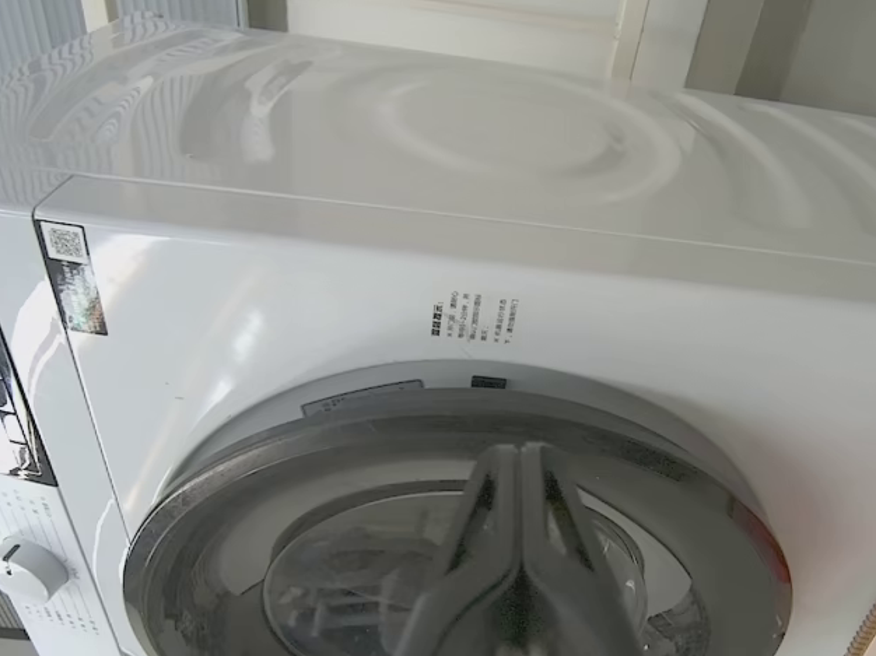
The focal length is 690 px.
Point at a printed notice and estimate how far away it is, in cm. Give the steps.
Position in the image: (477, 315)
Edges: (431, 315), (517, 320)
Size in the image = √((517 - 431)² + (320 - 315)²) = 86 px
True size ≈ 4.9 cm
Depth = focal length · true size / size in the image = 690 · 4.9 / 86 = 39.3 cm
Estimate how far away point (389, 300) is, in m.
0.385
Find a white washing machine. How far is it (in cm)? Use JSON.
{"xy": [266, 266], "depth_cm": 37.5}
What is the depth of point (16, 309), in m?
0.398
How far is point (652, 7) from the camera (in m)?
1.120
